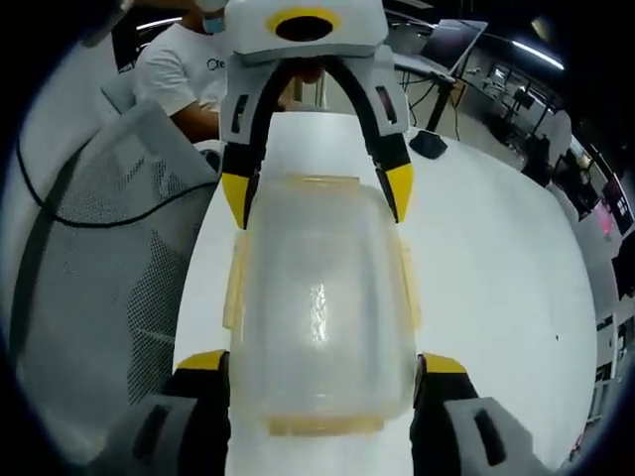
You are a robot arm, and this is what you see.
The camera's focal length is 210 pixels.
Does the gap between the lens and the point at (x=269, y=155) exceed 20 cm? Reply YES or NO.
YES.

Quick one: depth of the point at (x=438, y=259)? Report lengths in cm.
21.9 cm.

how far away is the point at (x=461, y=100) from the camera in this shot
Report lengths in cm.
252.5 cm.

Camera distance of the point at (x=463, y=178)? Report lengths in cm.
30.8 cm.

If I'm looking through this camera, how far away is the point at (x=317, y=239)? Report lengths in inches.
7.5 in.

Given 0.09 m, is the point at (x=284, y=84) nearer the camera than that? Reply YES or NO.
NO.

